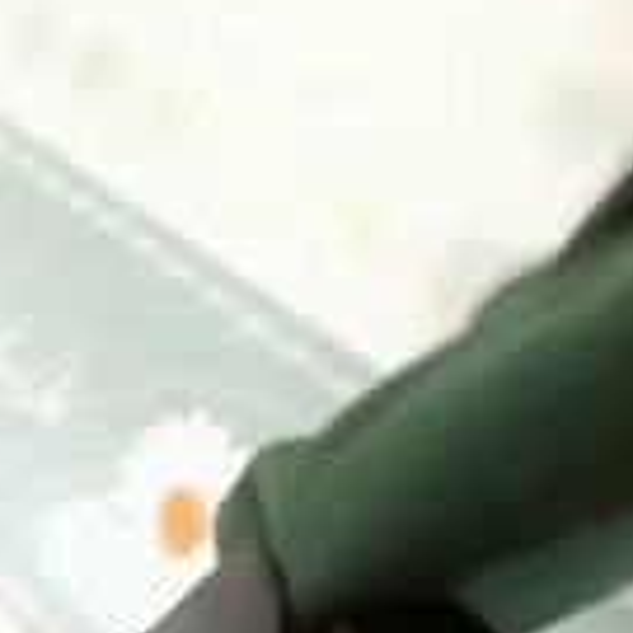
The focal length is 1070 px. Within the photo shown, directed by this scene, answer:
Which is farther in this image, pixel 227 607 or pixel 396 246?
pixel 396 246

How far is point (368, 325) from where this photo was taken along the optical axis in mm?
517

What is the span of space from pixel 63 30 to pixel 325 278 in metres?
0.279

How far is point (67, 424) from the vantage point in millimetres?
651

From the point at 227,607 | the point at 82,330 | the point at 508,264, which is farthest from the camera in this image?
the point at 82,330

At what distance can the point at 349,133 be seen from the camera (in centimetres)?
53.6

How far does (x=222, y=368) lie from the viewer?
57.5 cm

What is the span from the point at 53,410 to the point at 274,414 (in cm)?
18.0

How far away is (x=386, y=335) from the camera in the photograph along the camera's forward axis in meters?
0.510

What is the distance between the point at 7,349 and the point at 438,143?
1.109 ft

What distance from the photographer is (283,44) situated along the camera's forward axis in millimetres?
569

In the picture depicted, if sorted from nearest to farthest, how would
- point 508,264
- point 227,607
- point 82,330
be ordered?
point 227,607, point 508,264, point 82,330

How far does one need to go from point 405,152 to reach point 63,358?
10.55 inches

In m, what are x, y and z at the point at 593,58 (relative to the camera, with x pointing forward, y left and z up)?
(0.455, -0.116, 0.108)

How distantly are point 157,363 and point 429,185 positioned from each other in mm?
197

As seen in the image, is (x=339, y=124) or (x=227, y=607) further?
(x=339, y=124)

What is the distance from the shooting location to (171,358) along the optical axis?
1.970 feet

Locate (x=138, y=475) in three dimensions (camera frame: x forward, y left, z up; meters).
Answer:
(0.610, 0.102, -0.091)

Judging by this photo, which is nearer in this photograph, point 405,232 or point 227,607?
point 227,607

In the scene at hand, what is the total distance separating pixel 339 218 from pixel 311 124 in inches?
2.15

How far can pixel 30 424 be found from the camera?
67.4 cm

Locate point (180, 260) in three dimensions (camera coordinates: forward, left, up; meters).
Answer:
(0.603, 0.076, 0.032)

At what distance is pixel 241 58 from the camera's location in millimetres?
588
